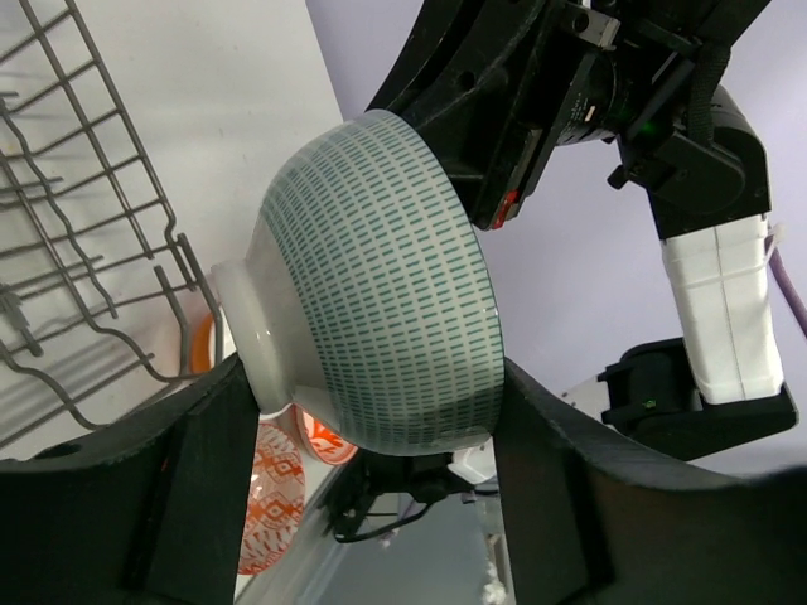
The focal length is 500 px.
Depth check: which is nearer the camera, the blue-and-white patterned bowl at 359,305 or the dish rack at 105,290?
blue-and-white patterned bowl
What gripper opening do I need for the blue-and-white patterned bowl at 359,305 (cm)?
6.6
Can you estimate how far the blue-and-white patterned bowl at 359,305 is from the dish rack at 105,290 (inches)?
12.9
